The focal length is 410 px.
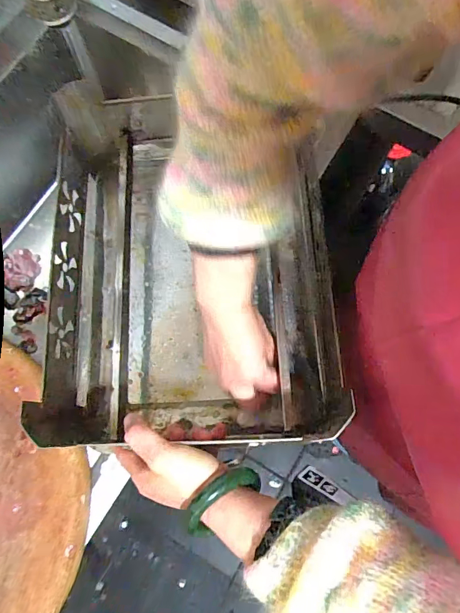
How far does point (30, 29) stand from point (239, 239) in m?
0.558

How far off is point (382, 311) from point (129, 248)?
14.62 inches

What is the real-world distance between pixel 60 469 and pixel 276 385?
0.806 ft

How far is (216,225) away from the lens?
0.323 metres

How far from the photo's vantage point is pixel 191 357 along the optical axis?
501mm

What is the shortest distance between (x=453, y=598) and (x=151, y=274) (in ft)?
1.414

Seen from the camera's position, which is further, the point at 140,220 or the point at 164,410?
the point at 140,220

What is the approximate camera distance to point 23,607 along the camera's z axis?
409mm

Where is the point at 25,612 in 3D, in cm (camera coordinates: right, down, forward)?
(-20.4, 30.6, 40.8)

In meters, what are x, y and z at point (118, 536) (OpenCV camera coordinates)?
(-0.316, 0.653, 1.157)

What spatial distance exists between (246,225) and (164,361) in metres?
0.242

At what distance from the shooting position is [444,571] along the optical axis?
0.253m

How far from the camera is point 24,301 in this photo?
773mm

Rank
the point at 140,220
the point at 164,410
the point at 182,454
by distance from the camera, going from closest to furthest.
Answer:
1. the point at 182,454
2. the point at 164,410
3. the point at 140,220

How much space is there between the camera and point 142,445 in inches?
13.64

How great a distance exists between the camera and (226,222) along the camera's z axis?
1.053 feet

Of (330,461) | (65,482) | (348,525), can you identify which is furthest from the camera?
(65,482)

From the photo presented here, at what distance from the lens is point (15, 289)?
30.57 inches

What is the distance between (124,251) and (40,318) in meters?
0.326

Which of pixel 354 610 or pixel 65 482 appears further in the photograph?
pixel 65 482

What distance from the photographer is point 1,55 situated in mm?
608

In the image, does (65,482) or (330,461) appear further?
(65,482)

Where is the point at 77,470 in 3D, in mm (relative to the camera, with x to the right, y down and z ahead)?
(-162, 174, 433)
